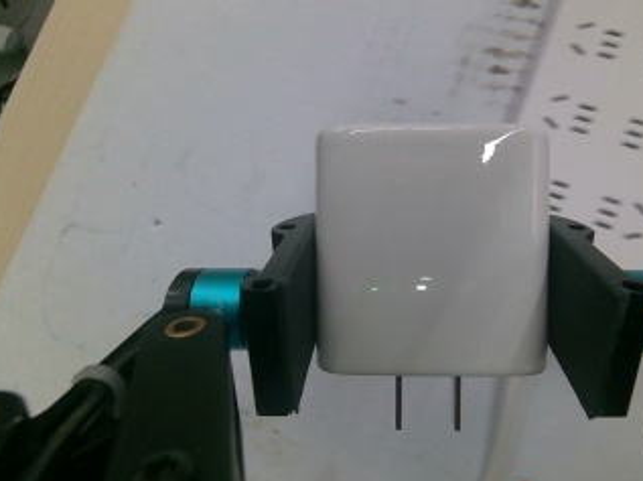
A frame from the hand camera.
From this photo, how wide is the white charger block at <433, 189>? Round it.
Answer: 2 in.
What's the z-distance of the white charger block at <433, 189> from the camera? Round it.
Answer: 4 in.
